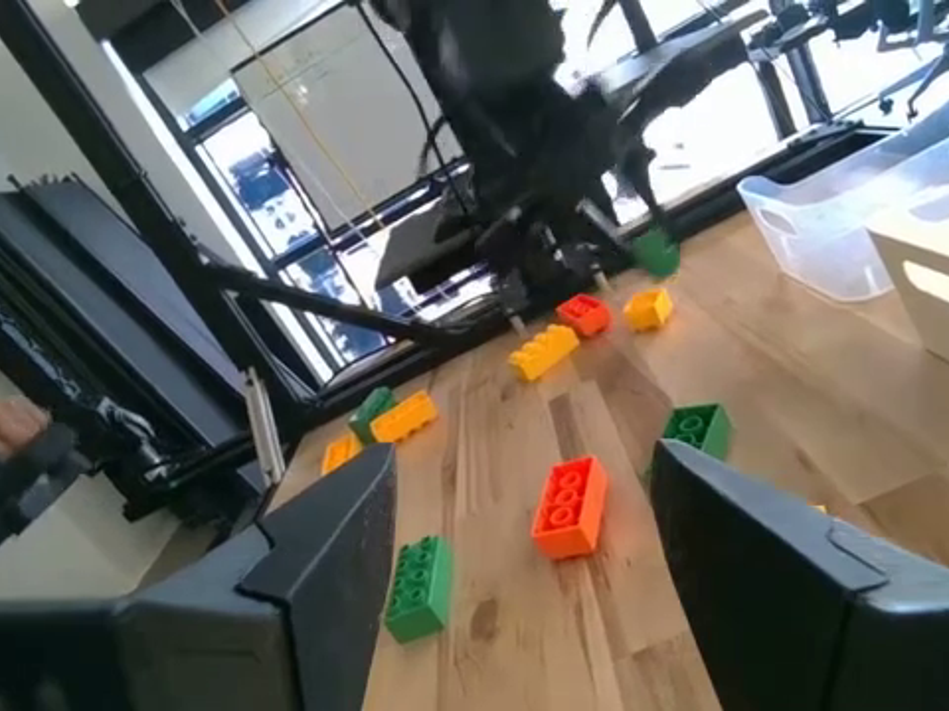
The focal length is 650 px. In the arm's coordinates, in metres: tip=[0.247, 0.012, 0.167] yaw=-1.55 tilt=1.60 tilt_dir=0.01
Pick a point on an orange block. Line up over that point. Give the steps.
Orange block: at (574, 492)
Where the gripper would land: below the image
Offset right in the image ≈ -0.025 m
Offset up in the image ≈ 0.243 m
Image right, in the arm's axes = (cos(yaw), sin(yaw)) = (cos(-1.55), sin(-1.55)) = (0.021, -1.000)
Image up, in the arm's axes = (-sin(yaw), cos(yaw)) = (1.000, 0.021)
Move = offset right · image right + offset up · image up = -0.025 · (0.021, -1.000) + 0.243 · (1.000, 0.021) = (0.242, 0.030) m
New position = tip + move = (0.247, 0.012) + (0.242, 0.030) = (0.489, 0.042) m
Distance to move = √(0.242² + 0.030²) = 0.244 m
Already lined up (within 0.02 m)? 0.244 ≥ 0.02, so no
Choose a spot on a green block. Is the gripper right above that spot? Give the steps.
Green block: at (416, 615)
Where the gripper would land: below the image
Offset right in the image ≈ -0.136 m
Offset up in the image ≈ 0.205 m
Image right, in the arm's axes = (cos(yaw), sin(yaw)) = (cos(-1.55), sin(-1.55)) = (0.021, -1.000)
Image up, in the arm's axes = (-sin(yaw), cos(yaw)) = (1.000, 0.021)
Move = offset right · image right + offset up · image up = -0.136 · (0.021, -1.000) + 0.205 · (1.000, 0.021) = (0.202, 0.140) m
New position = tip + move = (0.247, 0.012) + (0.202, 0.140) = (0.449, 0.152) m
Distance to move = √(0.202² + 0.140²) = 0.246 m
Lined up (within 0.02 m)? 0.246 ≥ 0.02, so no
